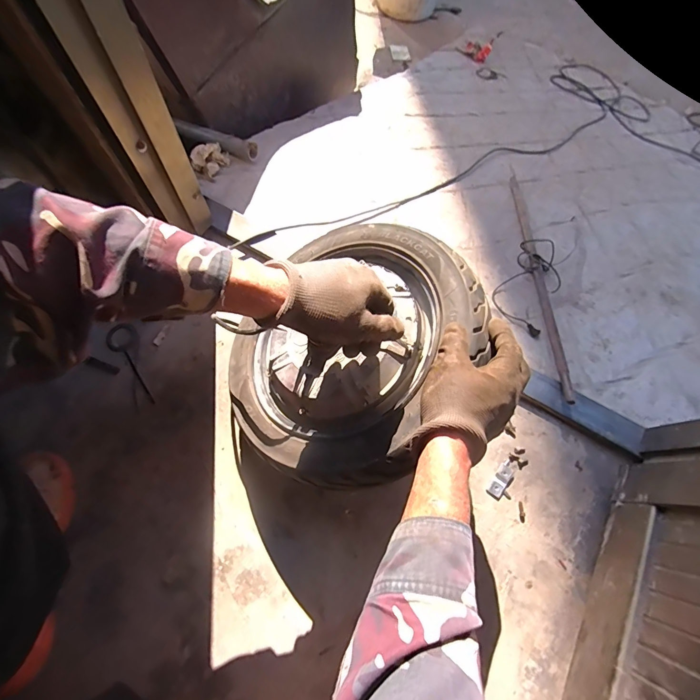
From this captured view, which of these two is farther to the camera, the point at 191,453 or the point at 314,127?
the point at 314,127

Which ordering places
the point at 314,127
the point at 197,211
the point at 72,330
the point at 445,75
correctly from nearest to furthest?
the point at 72,330 < the point at 197,211 < the point at 314,127 < the point at 445,75

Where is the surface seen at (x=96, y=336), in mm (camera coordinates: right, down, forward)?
(-416, -22, 615)

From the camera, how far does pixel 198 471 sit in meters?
0.564

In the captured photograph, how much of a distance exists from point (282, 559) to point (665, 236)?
3.626 ft

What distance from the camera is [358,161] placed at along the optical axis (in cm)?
91.0

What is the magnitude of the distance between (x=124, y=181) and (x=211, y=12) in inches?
16.45

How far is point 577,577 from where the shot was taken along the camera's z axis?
0.536 metres

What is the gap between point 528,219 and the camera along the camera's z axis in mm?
875

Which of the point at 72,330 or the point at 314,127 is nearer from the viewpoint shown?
the point at 72,330

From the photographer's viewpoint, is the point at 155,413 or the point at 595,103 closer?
the point at 155,413

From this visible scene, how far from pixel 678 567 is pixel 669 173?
1.241 meters

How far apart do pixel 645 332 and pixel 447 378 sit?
0.616 meters

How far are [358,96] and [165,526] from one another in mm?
1150

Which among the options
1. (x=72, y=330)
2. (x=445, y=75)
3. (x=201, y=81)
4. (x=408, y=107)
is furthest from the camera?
(x=445, y=75)

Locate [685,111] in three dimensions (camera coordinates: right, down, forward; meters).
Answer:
(1.318, -0.938, 1.475)

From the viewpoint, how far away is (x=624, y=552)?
47.8 centimetres

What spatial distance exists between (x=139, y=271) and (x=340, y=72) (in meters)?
1.194

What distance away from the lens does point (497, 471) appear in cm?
57.4

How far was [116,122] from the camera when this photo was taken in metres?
0.440

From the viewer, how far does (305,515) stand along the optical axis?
54.2cm

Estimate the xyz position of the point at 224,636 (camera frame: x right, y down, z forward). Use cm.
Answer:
(-16.5, 37.8, 49.4)

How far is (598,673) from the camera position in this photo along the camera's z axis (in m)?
0.435
